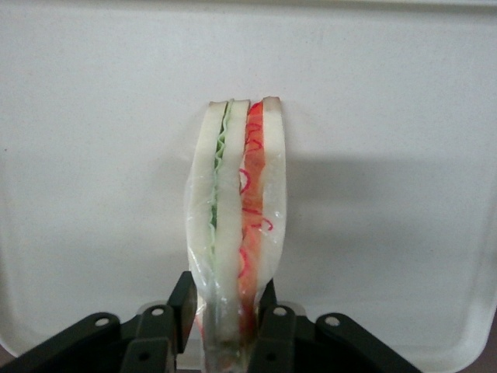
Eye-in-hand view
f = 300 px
### Relative to the gripper's current aim, how far over and up or down is the sandwich located at [238, 224]? (in cm)
Right by 1 centimetre, up by 4 centimetres

### Is the separation between the tray located at [92, 155] and the tool tip below 30 centimetres?
Yes

